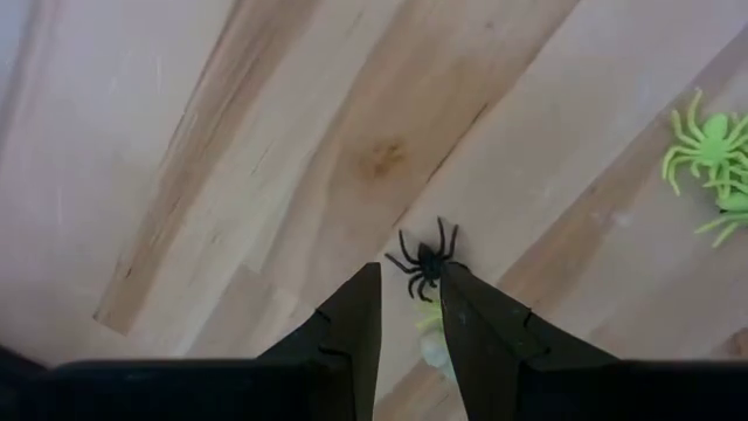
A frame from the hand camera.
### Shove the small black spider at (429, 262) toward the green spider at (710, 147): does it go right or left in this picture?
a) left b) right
b

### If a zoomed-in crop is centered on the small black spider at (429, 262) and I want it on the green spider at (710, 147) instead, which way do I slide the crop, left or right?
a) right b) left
a

